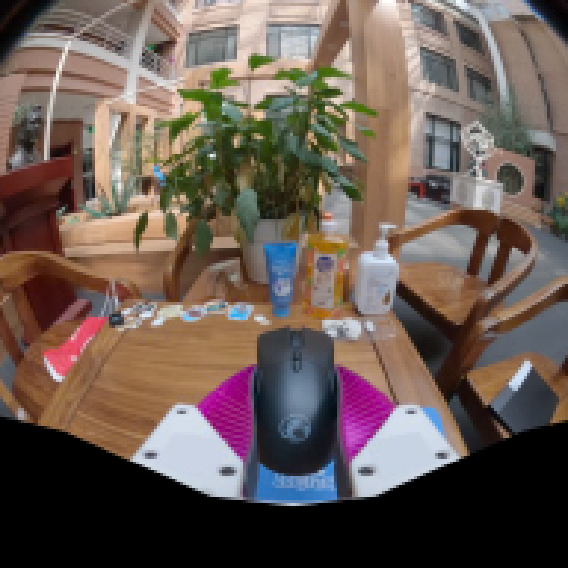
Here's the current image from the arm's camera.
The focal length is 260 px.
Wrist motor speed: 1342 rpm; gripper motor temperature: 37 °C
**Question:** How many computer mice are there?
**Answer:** There is one computer mouse.

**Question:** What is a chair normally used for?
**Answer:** Sitting

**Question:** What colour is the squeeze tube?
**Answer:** Blue

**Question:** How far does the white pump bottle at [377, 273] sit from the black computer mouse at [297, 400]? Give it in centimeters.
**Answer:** Approx. 43.0 cm.

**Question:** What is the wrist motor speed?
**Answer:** 1342 rpm

